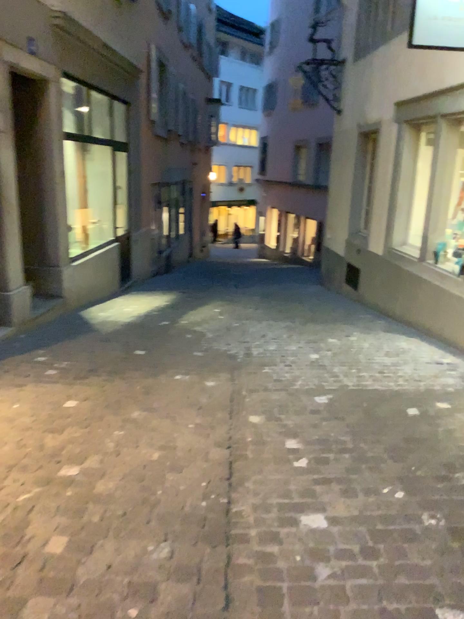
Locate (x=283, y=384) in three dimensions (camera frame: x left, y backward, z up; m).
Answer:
(-0.40, -3.96, -0.63)

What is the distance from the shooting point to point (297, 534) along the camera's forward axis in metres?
2.09

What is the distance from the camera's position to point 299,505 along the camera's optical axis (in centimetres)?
231

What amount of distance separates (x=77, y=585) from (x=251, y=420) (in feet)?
5.43

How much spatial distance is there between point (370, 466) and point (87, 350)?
2826mm

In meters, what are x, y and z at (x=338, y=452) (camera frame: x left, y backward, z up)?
(-0.60, -2.84, -0.83)

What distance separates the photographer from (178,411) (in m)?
3.32

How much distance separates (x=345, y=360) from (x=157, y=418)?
6.91ft

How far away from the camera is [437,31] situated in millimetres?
4258

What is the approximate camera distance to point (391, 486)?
97.1 inches

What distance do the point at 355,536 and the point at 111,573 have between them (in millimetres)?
965

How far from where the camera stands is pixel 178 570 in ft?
6.08

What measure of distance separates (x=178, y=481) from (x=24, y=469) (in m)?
0.75

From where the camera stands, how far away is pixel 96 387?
366cm

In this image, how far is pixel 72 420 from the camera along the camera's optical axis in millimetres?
3051

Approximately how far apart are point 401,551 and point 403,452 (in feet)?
2.97

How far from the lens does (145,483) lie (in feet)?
7.87

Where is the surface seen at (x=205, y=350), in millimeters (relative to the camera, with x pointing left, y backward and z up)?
(245, -4887, -458)
